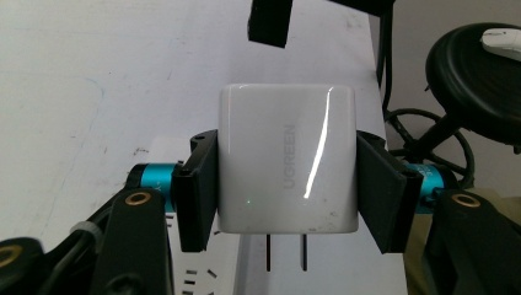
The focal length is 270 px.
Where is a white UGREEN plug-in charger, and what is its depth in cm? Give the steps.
Location: (286, 166)
Edge pixels: (287, 85), (287, 232)
Apparent span = 232 - 85 = 147 px
Physical span ≈ 4.8 cm
Depth = focal length · physical span / apparent span = 270 · 4.8 / 147 = 8.8 cm
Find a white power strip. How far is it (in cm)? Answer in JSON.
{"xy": [197, 273], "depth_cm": 18.3}
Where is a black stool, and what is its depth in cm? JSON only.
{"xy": [479, 79], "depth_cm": 53.4}
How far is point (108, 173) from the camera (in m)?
0.246
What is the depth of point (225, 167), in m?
0.088
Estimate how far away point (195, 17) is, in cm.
34.8
